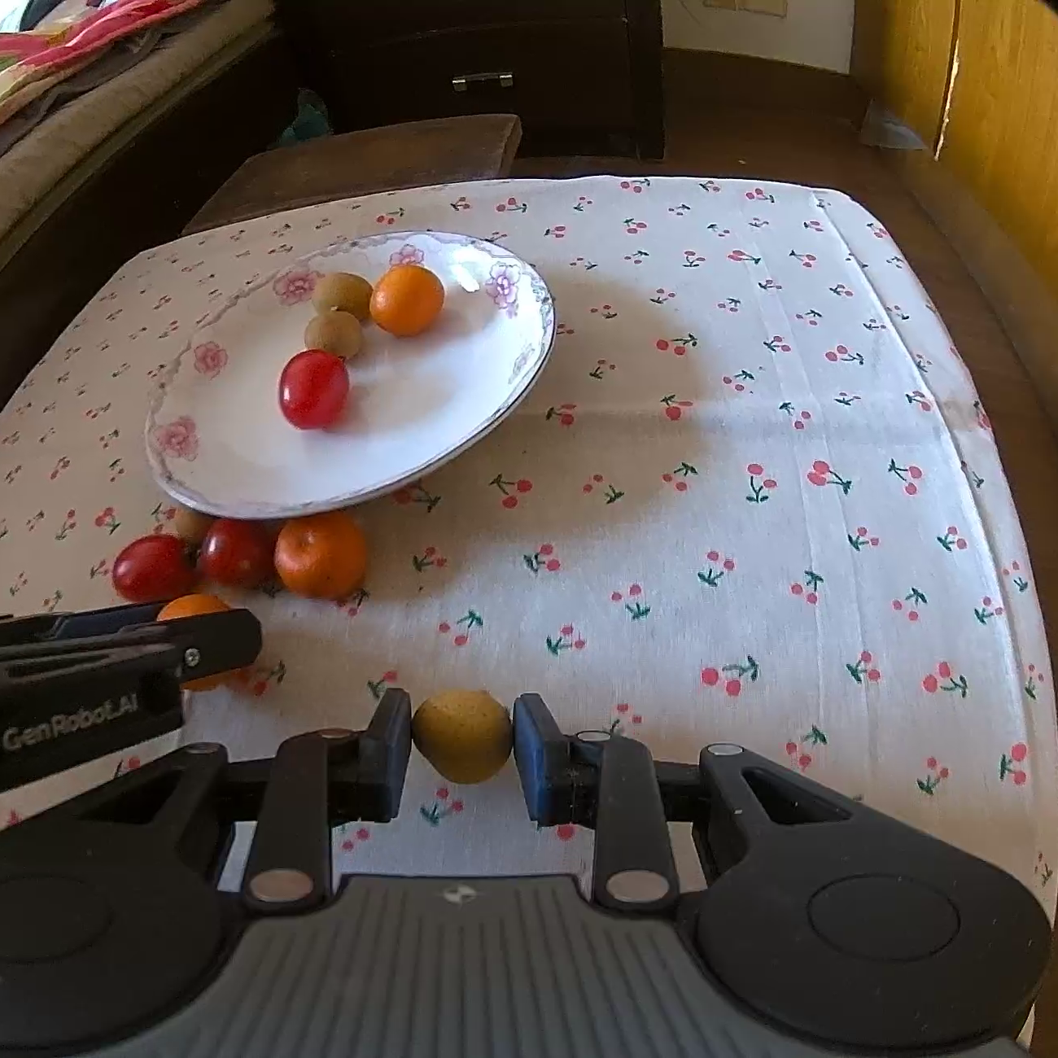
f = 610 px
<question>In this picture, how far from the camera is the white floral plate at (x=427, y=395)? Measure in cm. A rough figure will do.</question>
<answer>~25 cm</answer>
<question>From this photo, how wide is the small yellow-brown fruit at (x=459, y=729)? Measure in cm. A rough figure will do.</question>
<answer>~2 cm</answer>
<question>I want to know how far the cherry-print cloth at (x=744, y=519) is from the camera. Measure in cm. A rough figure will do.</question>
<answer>~20 cm</answer>
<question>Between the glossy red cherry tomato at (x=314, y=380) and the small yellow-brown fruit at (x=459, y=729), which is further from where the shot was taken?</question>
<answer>The glossy red cherry tomato</answer>
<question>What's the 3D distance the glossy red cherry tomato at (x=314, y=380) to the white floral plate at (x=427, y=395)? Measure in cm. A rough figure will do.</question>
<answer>~5 cm</answer>
